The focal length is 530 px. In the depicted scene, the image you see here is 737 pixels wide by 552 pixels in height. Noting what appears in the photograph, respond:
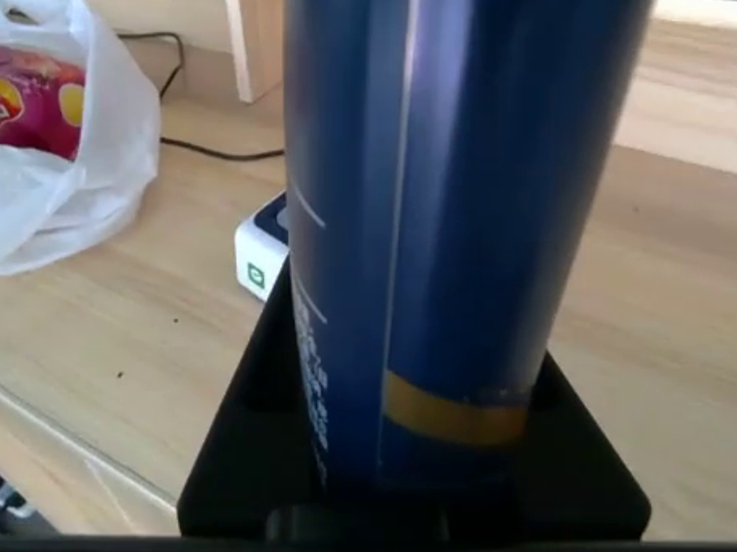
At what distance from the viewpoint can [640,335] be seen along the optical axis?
1.249ft

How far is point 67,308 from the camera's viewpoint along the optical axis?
1.279 feet

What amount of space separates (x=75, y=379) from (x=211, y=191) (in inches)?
8.80

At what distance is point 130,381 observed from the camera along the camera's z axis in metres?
0.34

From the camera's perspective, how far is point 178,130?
23.30 inches

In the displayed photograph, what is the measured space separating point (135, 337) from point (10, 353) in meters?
0.09

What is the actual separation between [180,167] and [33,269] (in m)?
0.18

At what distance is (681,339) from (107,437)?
1.270 feet

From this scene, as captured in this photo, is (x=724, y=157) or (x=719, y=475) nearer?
(x=719, y=475)

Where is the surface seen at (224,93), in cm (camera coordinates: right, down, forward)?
(-18.5, -23.5, 66.9)

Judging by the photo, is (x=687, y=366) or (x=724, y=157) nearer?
(x=687, y=366)

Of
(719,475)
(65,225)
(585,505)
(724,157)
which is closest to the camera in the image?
(585,505)

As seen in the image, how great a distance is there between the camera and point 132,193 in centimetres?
43.9

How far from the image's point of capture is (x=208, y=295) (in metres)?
0.40

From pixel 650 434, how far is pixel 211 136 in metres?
0.50

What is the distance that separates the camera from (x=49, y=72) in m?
0.48

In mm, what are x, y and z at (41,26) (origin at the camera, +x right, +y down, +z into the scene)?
(-324, -247, 503)

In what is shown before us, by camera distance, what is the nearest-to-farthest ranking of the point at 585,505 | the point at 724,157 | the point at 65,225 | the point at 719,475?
the point at 585,505 < the point at 719,475 < the point at 65,225 < the point at 724,157

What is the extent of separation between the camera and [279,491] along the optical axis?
0.220 ft

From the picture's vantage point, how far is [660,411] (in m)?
0.34

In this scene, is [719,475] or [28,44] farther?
[28,44]

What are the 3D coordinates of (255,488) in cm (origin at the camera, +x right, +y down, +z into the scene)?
(-1.5, 2.7, 6.7)

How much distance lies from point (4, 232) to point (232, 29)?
1.112 ft
